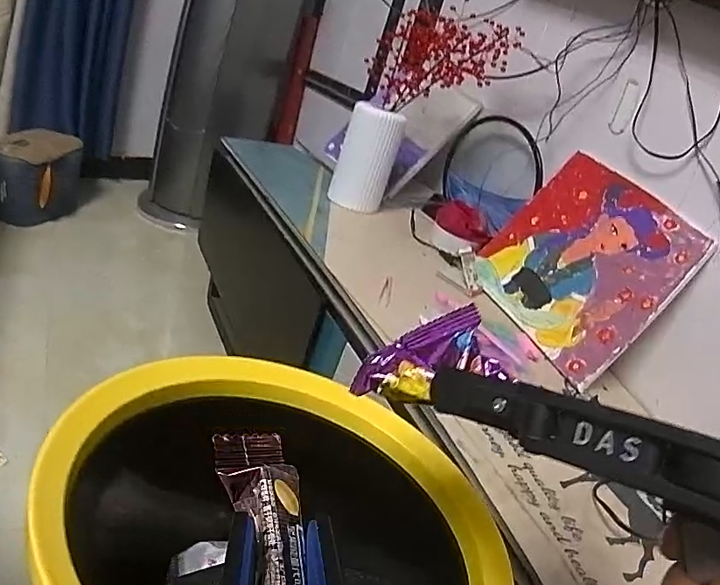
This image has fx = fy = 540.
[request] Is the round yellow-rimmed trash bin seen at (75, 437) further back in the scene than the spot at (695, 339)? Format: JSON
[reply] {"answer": false}
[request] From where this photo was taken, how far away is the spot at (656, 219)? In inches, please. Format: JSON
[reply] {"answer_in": 27.6}
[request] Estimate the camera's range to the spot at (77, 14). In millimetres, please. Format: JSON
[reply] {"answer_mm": 1438}
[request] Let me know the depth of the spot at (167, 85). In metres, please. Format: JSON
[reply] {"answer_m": 1.583}
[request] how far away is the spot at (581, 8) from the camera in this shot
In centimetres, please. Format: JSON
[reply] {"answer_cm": 81.6}
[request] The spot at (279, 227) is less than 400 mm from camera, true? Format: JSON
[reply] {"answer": false}
